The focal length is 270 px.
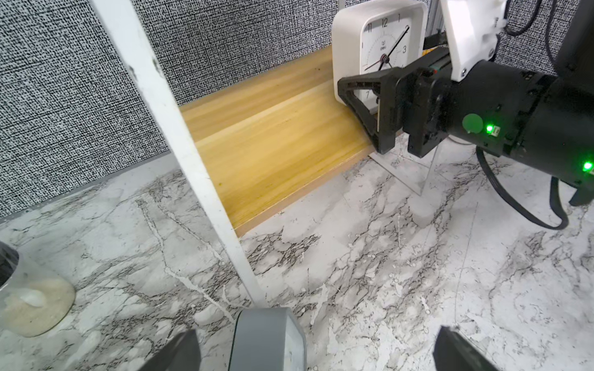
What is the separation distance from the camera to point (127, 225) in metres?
0.43

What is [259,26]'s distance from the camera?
555 millimetres

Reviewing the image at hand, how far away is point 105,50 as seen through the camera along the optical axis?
45.7 cm

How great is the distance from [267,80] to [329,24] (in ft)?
1.21

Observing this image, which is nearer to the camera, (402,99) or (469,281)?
(402,99)

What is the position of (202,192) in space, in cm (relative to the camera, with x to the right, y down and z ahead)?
(-5.7, 0.4, 17.0)

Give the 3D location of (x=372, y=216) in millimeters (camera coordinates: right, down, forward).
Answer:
(112, 43, 392)

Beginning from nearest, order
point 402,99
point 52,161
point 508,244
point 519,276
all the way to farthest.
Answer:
point 402,99
point 519,276
point 508,244
point 52,161

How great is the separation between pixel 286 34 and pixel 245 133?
15.58 inches

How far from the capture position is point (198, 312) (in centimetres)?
33.2

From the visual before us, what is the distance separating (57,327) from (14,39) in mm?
373

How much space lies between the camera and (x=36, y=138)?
47.4 centimetres

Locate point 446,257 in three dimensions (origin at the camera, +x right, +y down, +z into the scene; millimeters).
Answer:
(193, 88, 341)

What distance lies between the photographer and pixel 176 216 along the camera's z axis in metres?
0.43

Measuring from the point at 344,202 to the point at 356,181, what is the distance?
46 millimetres

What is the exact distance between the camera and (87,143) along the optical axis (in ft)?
1.67

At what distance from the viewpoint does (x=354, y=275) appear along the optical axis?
34.0cm

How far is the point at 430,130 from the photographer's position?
215 mm

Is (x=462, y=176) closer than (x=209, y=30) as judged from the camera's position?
Yes

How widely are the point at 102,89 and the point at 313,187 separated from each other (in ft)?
1.46

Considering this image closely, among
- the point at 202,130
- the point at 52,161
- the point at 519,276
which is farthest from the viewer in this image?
the point at 52,161

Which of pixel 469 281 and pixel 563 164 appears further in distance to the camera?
pixel 469 281
